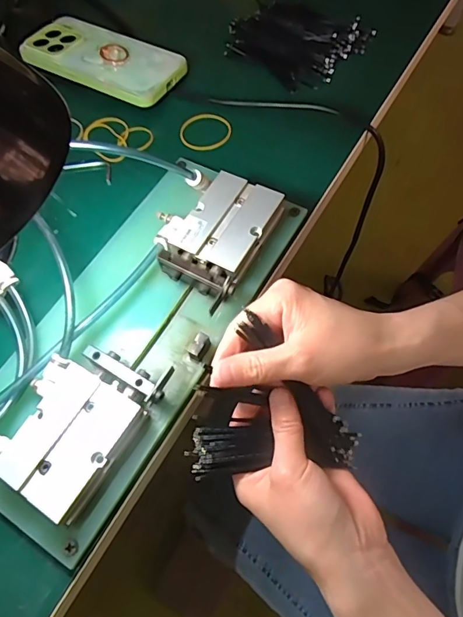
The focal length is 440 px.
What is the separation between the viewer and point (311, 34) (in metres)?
0.428

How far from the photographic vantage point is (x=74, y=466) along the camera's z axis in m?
0.249

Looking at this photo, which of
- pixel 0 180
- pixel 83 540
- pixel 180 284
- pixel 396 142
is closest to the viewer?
pixel 0 180

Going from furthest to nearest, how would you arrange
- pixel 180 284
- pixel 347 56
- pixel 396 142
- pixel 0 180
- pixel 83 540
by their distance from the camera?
pixel 396 142 > pixel 347 56 > pixel 180 284 > pixel 83 540 > pixel 0 180

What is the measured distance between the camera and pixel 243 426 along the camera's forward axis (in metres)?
0.286

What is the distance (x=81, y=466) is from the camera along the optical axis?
0.248m

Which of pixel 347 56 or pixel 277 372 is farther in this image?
pixel 347 56

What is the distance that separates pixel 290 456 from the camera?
0.260 metres

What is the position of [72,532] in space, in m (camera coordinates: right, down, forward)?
(-0.090, 0.127, 0.252)

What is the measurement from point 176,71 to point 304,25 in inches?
5.43

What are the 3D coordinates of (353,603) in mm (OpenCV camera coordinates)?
(64, 156, 234)

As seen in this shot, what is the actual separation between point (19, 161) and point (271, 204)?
0.179m

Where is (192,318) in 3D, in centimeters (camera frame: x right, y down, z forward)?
(-2.7, 0.7, 30.6)

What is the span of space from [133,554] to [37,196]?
0.884 meters

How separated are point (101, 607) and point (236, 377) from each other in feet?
2.718

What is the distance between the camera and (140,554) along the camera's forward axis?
2.911 ft

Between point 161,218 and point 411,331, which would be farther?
point 161,218

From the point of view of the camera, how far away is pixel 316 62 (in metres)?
0.414

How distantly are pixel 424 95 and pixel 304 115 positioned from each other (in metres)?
1.717

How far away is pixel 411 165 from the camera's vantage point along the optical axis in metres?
1.311

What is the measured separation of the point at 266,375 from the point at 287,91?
28.8 centimetres

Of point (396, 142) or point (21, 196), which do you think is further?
point (396, 142)

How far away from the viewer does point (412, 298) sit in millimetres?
969
